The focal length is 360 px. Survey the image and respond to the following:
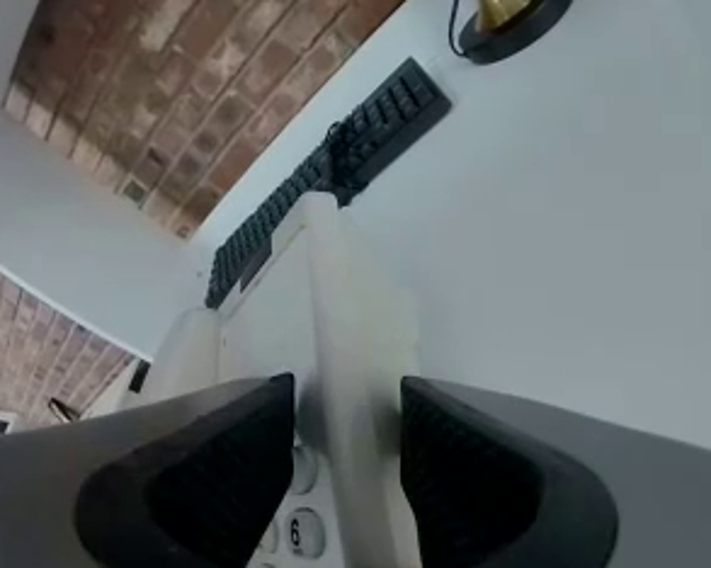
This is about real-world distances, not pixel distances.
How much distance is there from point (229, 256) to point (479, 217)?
16.02 inches

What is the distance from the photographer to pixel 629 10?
0.631 feet

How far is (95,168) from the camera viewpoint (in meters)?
0.609

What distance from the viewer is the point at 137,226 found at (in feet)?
1.885

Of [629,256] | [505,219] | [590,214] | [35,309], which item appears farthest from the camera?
[35,309]

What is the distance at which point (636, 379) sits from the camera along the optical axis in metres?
0.139

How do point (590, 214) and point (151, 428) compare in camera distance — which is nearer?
point (151, 428)

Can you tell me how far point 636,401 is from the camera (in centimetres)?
13.6

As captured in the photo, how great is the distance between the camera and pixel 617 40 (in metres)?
0.197

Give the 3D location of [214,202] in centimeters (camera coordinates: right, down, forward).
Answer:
(-27.7, -15.3, 67.6)

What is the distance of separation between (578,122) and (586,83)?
0.038 m

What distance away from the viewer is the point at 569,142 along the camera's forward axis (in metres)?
0.209

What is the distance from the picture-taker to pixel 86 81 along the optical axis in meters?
0.486

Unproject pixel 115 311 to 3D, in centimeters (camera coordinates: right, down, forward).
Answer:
(-34.4, 5.2, 48.0)

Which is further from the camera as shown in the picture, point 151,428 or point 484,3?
point 484,3

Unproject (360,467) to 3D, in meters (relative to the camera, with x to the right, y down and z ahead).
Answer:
(0.001, 0.052, 0.102)

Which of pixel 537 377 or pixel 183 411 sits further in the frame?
pixel 537 377

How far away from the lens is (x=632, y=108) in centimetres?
17.9

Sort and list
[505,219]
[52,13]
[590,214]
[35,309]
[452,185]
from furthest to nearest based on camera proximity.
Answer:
[35,309], [52,13], [452,185], [505,219], [590,214]

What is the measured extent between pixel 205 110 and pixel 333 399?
59.7 centimetres

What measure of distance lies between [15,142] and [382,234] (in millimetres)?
622

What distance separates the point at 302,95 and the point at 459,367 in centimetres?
50.2

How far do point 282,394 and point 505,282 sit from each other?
0.512ft
